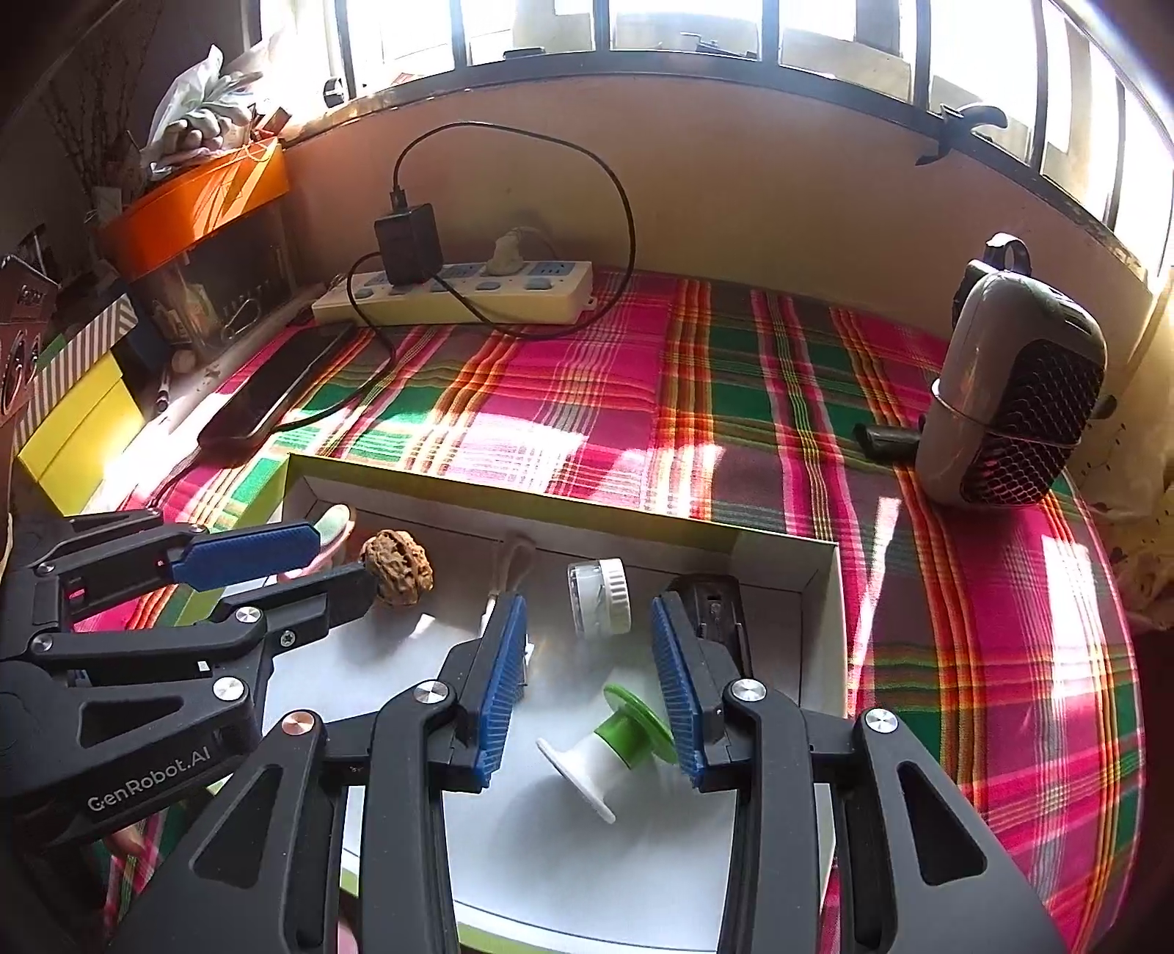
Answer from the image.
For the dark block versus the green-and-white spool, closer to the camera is the green-and-white spool.
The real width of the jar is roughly 0.7 in.
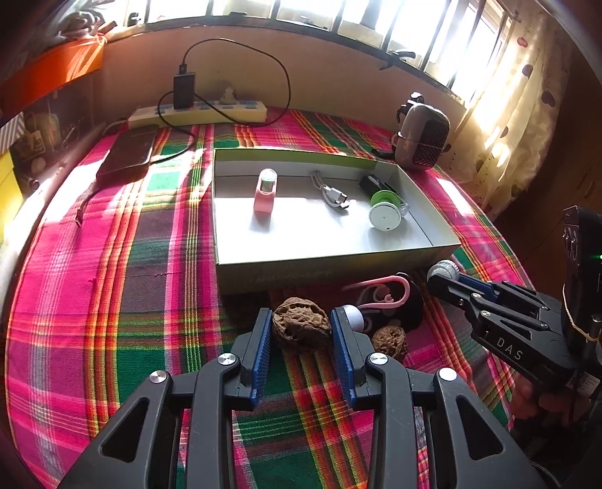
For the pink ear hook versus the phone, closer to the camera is the pink ear hook.
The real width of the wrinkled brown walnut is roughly 1.1 in.
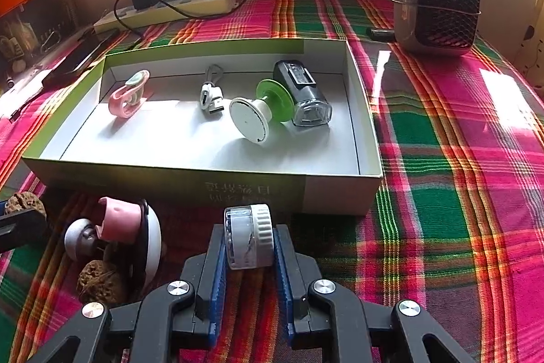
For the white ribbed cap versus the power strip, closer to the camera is the white ribbed cap.
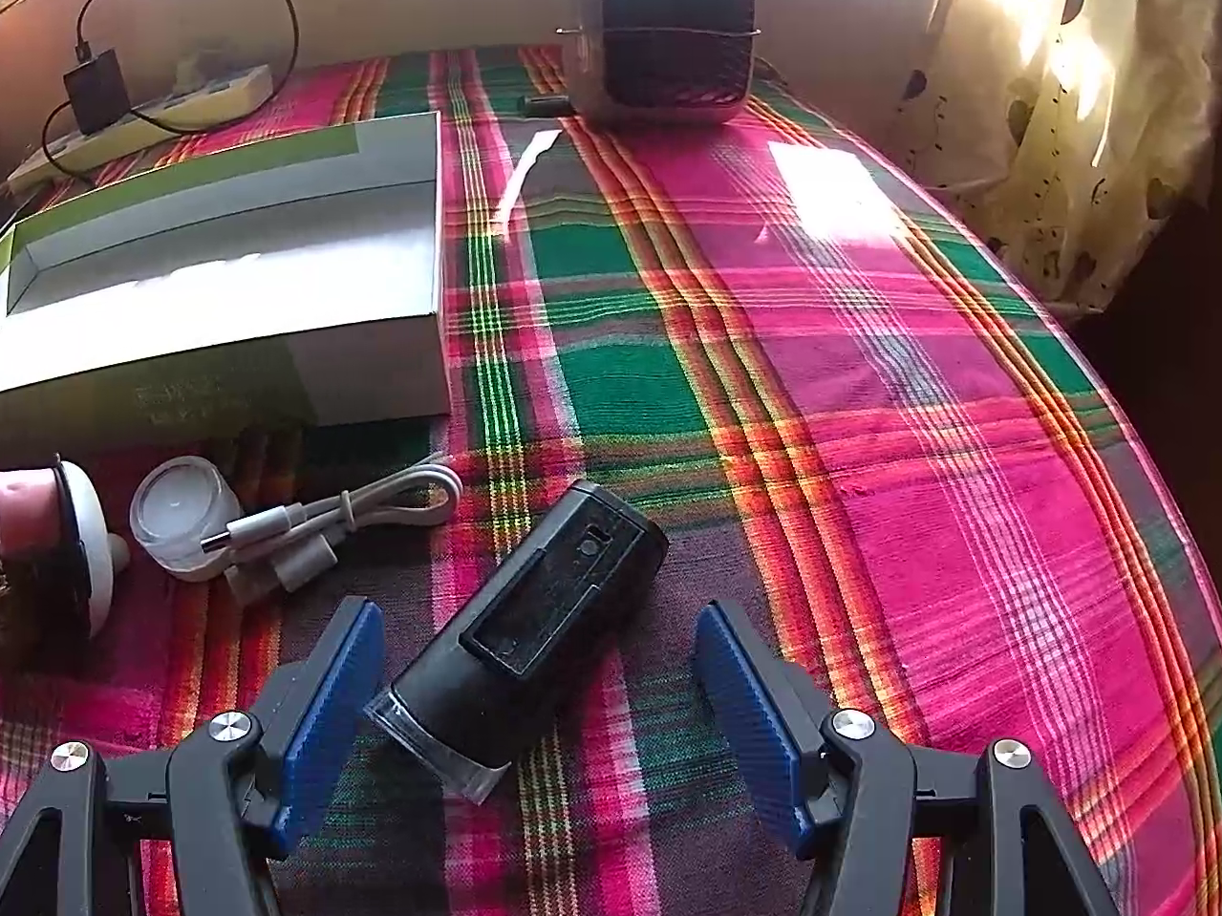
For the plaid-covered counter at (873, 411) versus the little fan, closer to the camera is the plaid-covered counter.
